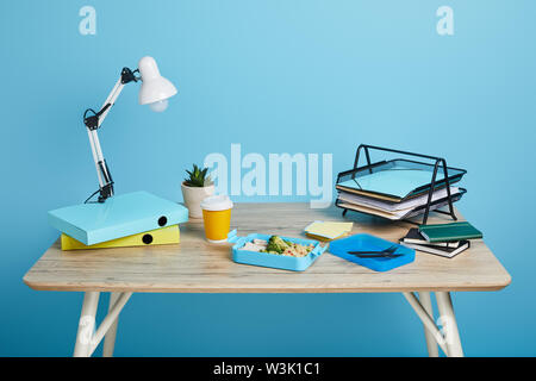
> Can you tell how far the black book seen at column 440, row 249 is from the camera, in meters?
2.33 m
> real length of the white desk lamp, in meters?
0.43 m
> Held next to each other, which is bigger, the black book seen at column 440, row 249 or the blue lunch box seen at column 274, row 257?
the blue lunch box
